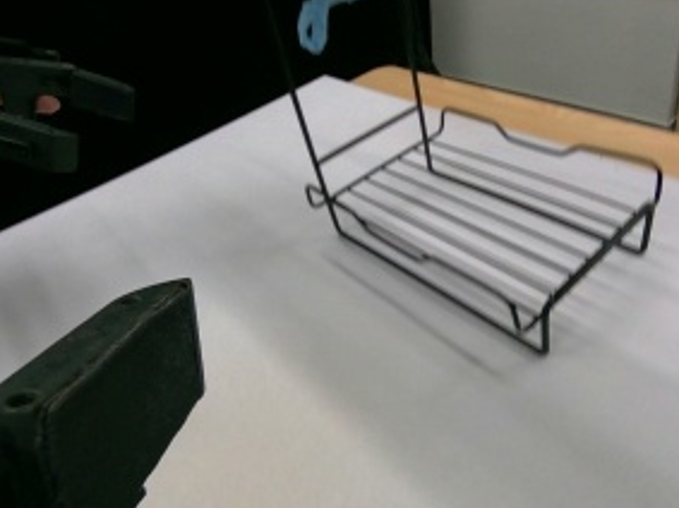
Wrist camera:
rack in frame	Yes
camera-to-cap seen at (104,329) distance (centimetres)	Can't see any cap
